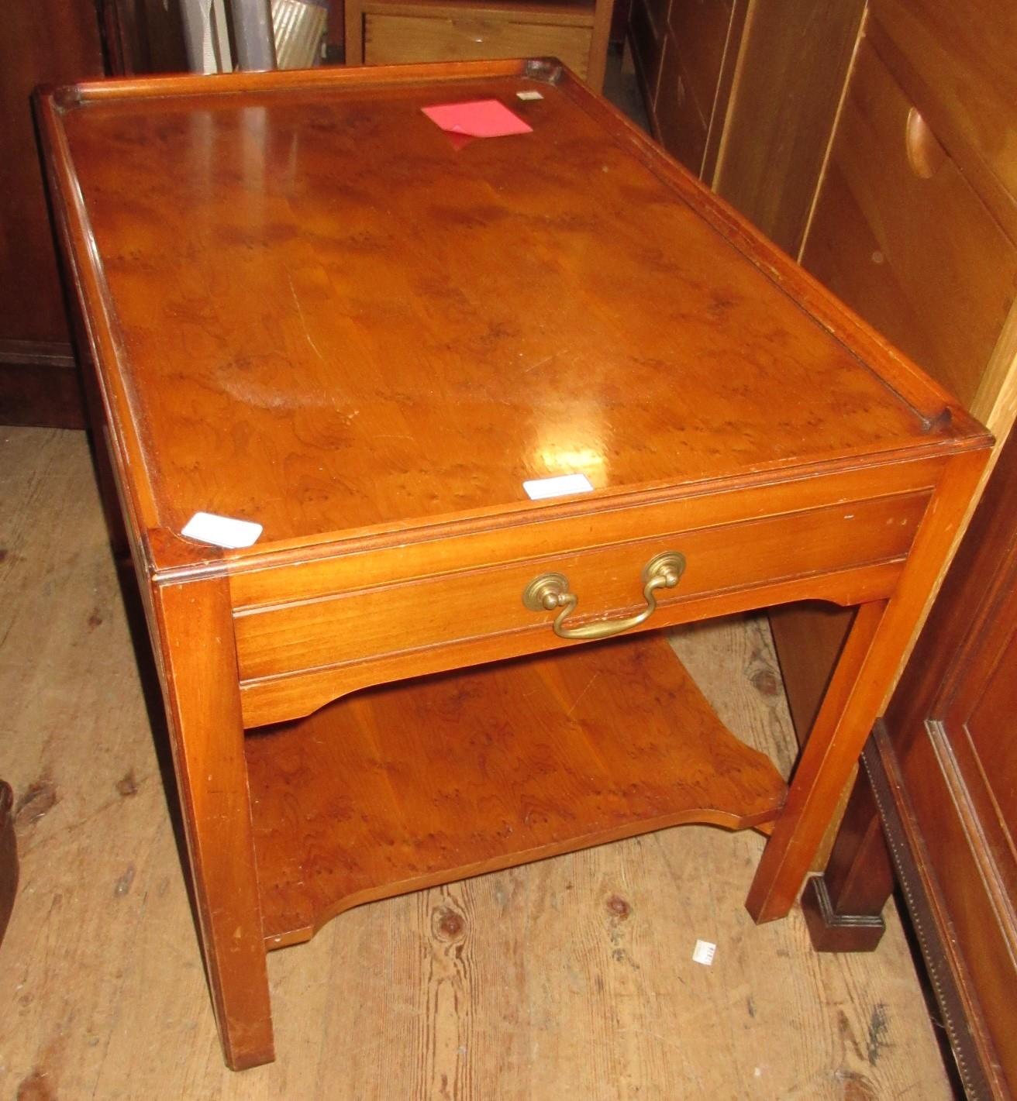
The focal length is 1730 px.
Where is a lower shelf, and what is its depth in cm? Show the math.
Location: (488, 776)
Opposite edges: (255, 825), (726, 727)
Size in pixels = sqrt((726 - 255)^2 + (825 - 727)^2) = 481 px
Real size ≈ 36.4 cm
Distance = focal length * real size / size in pixels = 1730 * 36.4 / 481 = 130.9 cm
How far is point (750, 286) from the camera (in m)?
1.202
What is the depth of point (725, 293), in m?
1.193
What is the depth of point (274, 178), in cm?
129.4
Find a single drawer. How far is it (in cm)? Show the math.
Location: (593, 574)
Opposite edges: (240, 662), (918, 519)
Size in pixels = sqrt((918 - 240)^2 + (662 - 519)^2) = 693 px
Real size ≈ 41.3 cm
Distance = focal length * real size / size in pixels = 1730 * 41.3 / 693 = 103.1 cm
